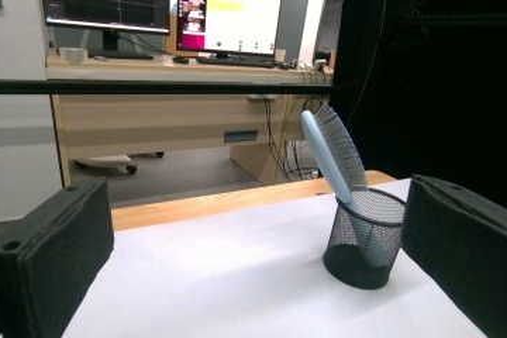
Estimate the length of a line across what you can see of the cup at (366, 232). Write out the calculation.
Real span ≈ 12.7 cm
Opposite edges: (353, 287), (377, 189)
Span in pixels = √((377 - 353)² + (287 - 189)²) = 101 px
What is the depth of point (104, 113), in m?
1.360
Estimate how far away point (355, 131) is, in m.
1.534
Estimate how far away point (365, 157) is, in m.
1.598
